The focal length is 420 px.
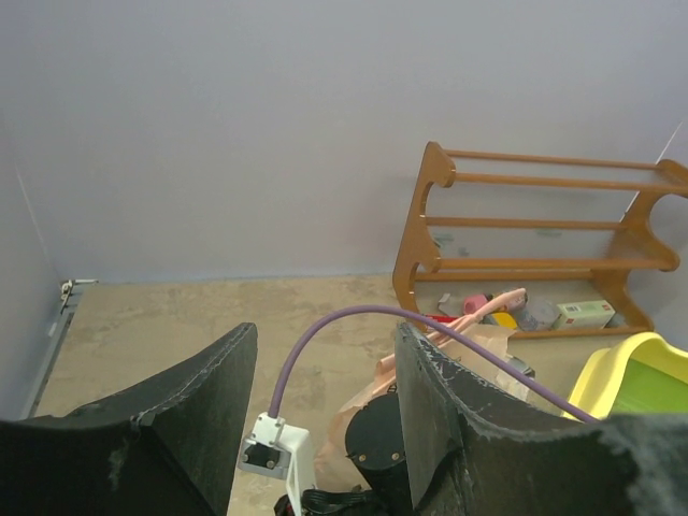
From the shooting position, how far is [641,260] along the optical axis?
76.2 centimetres

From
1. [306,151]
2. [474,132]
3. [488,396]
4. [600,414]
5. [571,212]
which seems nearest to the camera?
[488,396]

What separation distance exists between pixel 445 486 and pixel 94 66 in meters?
0.68

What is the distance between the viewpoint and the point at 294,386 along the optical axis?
0.64 meters

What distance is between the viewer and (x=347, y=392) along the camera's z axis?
0.64 meters

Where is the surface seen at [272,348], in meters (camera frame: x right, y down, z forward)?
(-0.127, 0.143, 0.689)

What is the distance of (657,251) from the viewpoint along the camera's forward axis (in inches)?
31.13

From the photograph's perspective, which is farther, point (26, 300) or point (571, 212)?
point (571, 212)

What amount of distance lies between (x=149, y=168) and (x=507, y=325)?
0.68m

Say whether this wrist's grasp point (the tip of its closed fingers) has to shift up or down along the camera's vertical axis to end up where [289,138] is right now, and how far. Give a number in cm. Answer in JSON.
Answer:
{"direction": "up", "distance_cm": 22.6}

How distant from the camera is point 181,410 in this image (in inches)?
3.12

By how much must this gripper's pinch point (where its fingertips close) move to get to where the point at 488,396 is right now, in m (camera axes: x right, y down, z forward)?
(0.038, 0.004, -0.060)

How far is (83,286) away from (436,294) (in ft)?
2.17

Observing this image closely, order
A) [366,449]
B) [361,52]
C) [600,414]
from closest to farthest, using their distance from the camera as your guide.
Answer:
[366,449] < [600,414] < [361,52]

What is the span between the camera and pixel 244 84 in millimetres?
615

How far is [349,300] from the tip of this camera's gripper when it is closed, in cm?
66.0

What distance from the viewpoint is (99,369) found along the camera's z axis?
614 mm

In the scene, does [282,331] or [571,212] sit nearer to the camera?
[282,331]

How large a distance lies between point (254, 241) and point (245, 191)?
0.10 meters

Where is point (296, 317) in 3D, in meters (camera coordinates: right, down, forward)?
(-0.095, 0.100, 0.751)

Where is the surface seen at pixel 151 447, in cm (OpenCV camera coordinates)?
(-3.3, 3.0, 6.8)

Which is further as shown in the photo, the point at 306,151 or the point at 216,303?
the point at 216,303

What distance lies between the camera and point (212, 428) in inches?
3.87

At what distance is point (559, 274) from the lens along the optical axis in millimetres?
930

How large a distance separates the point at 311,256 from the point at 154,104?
380 mm

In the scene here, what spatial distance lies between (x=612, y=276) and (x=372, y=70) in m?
0.67

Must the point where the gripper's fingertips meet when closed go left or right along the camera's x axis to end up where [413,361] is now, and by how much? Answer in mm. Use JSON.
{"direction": "right", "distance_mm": 26}
